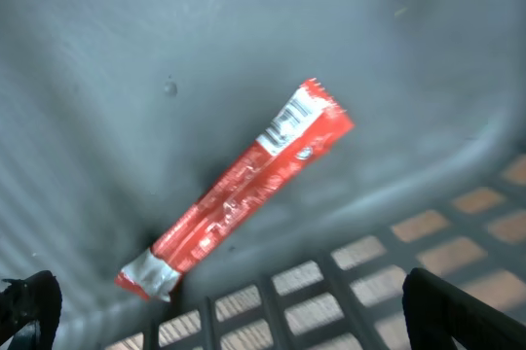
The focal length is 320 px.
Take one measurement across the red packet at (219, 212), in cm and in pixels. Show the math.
Real span ≈ 15.2 cm
Edge pixels: (138, 294), (334, 99)
Span in the image = sqrt((334 - 138)^2 + (294 - 99)^2) = 276 px
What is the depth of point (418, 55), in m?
0.16
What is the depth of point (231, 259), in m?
0.19
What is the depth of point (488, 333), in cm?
6.5
